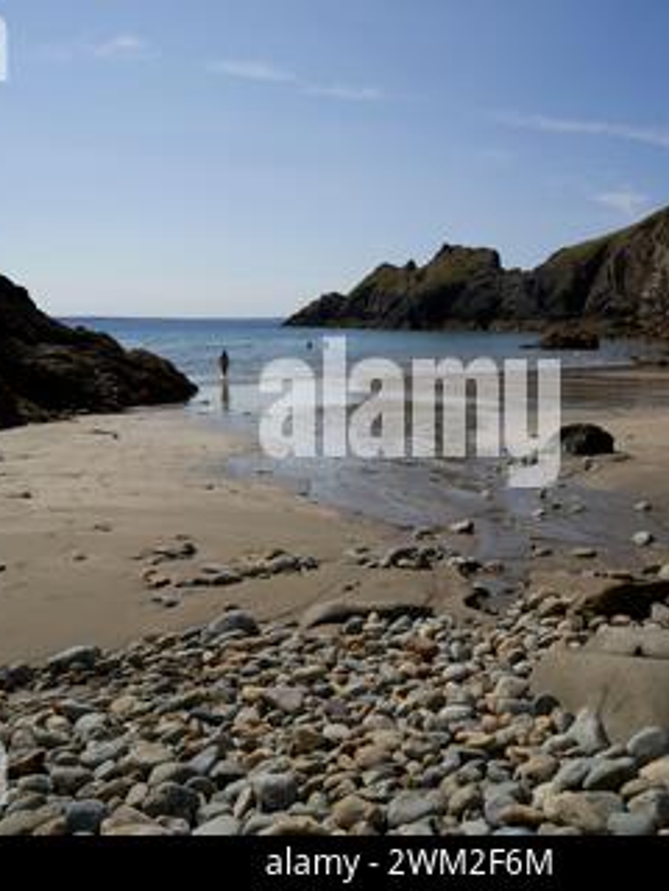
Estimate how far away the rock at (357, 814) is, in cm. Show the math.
Endpoints: (331, 814), (378, 814)
Physical size ~ 22.2 cm
Size in the image = 378 - 331 = 47 px
Focal length ~ 840 px
Distance from the camera = focal length * physical size / size in the image = 840 * 22.2 / 47 = 396.8 cm
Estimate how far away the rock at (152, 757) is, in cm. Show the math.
Endpoints: (128, 752), (172, 759)
Physical size ~ 24.4 cm
Size in the image = sqrt((172 - 128)**2 + (759 - 752)**2) = 45 px
Distance from the camera = focal length * physical size / size in the image = 840 * 24.4 / 45 = 455.5 cm
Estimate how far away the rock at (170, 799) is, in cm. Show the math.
Endpoints: (144, 797), (200, 803)
Physical size ~ 27.5 cm
Size in the image = sqrt((200 - 144)**2 + (803 - 797)**2) = 56 px
Distance from the camera = focal length * physical size / size in the image = 840 * 27.5 / 56 = 412.5 cm
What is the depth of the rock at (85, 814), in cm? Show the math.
Endpoints: (63, 813), (107, 813)
Physical size ~ 21.2 cm
Size in the image = 107 - 63 = 44 px
Distance from the camera = focal length * physical size / size in the image = 840 * 21.2 / 44 = 404.7 cm
